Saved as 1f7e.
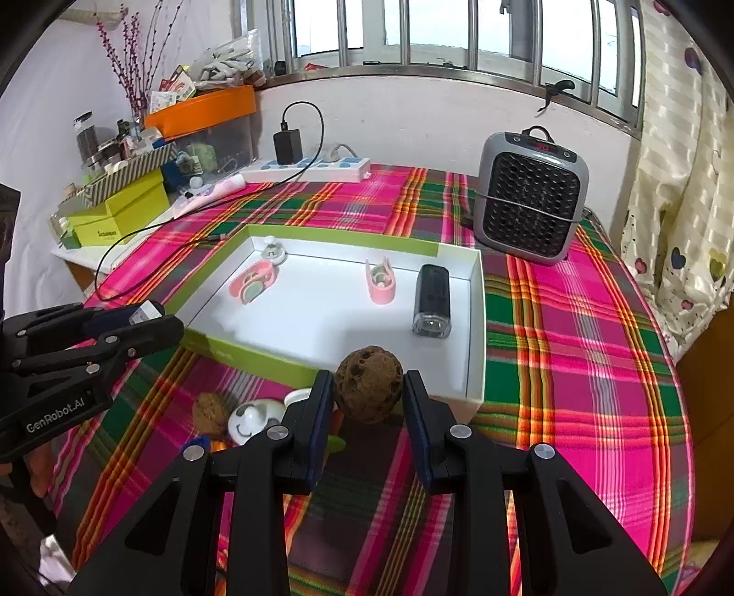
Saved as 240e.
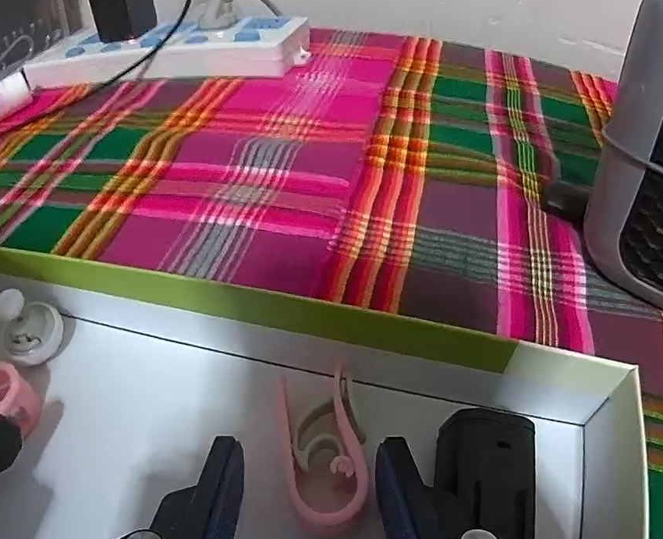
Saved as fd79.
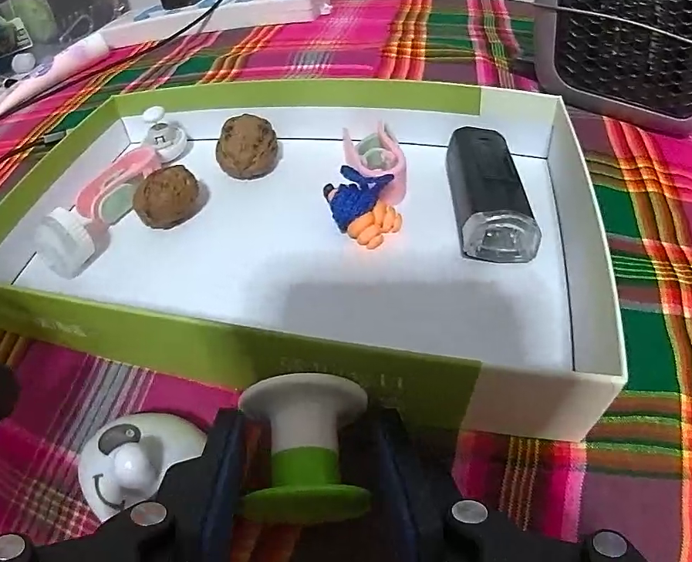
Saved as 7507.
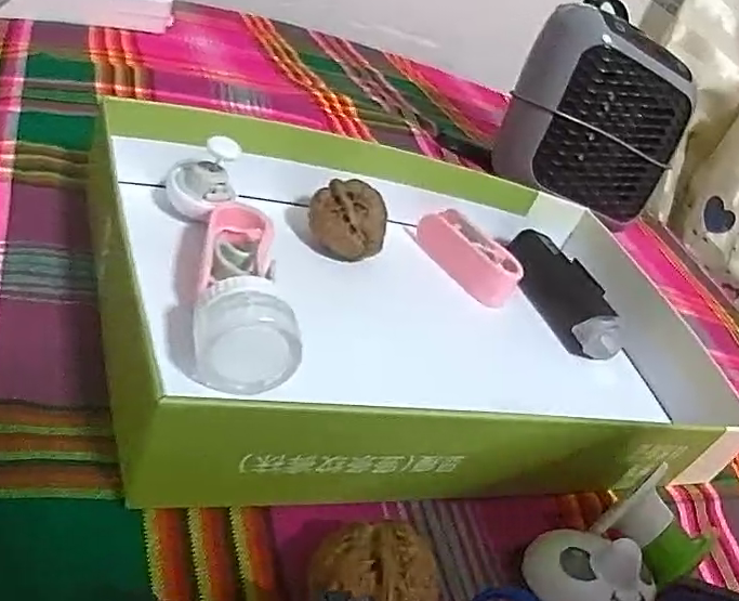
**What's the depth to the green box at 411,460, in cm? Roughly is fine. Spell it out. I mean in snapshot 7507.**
fifteen centimetres

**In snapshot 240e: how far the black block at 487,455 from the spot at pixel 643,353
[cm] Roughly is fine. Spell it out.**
nine centimetres

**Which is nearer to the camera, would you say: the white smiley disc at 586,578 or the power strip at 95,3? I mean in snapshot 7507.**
the white smiley disc

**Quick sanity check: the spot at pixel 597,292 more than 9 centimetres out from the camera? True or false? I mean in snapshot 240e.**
true

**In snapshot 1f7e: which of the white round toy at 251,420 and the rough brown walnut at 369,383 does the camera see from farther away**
the white round toy

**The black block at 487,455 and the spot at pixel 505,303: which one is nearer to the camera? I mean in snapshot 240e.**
the black block at 487,455

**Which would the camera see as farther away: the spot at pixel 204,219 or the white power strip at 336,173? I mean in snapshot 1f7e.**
the white power strip at 336,173

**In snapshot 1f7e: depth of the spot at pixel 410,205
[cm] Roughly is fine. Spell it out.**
thirty-six centimetres

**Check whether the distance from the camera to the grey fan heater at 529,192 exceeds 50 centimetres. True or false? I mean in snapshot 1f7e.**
false

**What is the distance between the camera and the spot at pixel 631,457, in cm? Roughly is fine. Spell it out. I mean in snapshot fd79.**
twelve centimetres

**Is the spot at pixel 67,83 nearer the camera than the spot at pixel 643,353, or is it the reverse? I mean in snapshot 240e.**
the spot at pixel 643,353

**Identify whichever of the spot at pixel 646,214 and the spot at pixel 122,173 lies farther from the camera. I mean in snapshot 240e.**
the spot at pixel 122,173

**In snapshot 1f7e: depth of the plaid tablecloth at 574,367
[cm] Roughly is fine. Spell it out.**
eighteen centimetres

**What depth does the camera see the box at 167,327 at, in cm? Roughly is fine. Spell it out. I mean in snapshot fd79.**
twelve centimetres

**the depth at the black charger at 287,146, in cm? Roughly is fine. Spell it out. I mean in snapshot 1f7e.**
forty-four centimetres

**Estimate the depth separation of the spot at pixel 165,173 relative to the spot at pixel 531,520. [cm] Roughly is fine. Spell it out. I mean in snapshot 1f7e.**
forty-four centimetres

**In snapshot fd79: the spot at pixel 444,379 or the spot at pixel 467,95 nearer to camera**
the spot at pixel 444,379

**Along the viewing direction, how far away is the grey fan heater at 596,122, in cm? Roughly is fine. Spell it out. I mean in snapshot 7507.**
thirty-seven centimetres

